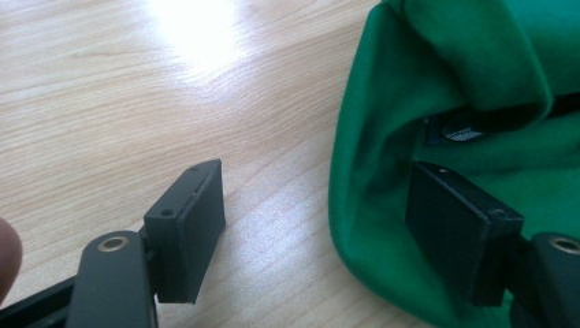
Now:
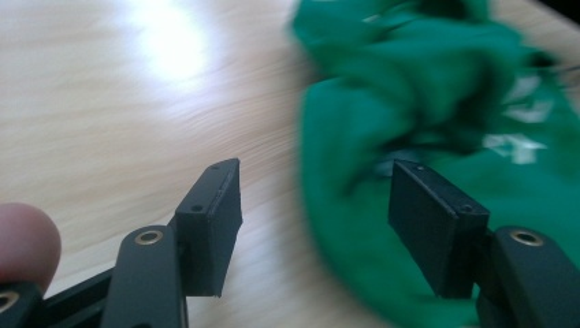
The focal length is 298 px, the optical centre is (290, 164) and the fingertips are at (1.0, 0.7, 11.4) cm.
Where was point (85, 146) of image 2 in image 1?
[99, 123]
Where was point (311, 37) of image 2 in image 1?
out of view
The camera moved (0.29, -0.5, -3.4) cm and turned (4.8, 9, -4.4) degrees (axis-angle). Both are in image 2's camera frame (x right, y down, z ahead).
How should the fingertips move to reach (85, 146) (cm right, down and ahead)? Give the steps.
Same point in image 1: (99, 123)
Lens distortion: small
With the camera's turn undone = (99, 123) rotated by (-4.8, -9, 4.4) degrees = (31, 127)
Shift in x = 31 − 85 = -54 px
Pixels from centre = 31 − 290 = -259 px
Depth = (focal length × move right − pixels from centre × move ahead) / shift = (298 × 0.29 − (-259) × (-3.4)) / (-54) = (86.42 − 880.6) / (-54) = -794.18 / (-54) = 14.7 cm
Right of the camera = (x − centre x) × depth / focal length = (85 − 290) × 14.7 / 298 = -10.1 cm
Down from the camera = (y − centre y) × depth / focal length = (146 − 164) × 14.7 / 298 = -0.9 cm
From the fingertips = (right, down, depth) − fingertips = (-10.1, -0.9, 14.7) − (1.0, 0.7, 11.4) = (-11.1, -1.6, 3.3) cm
Between the fingers? no
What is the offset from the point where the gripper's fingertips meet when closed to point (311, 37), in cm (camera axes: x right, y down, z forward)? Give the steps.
Same point in image 1: out of view, so can't triangulate
Depth by eye ≈ 20.0 cm
Right of the camera = (x − centre x) × depth / focal length = (311 − 290) × 20.0 / 298 = 1.4 cm
Down from the camera = (y − centre y) × depth / focal length = (37 − 164) × 20.0 / 298 = -8.5 cm
From the fingertips = (right, down, depth) − fingertips = (1.4, -8.5, 20.0) − (1.0, 0.7, 11.4) = (0.4, -9.2, 8.6) cm
Between the fingers? no
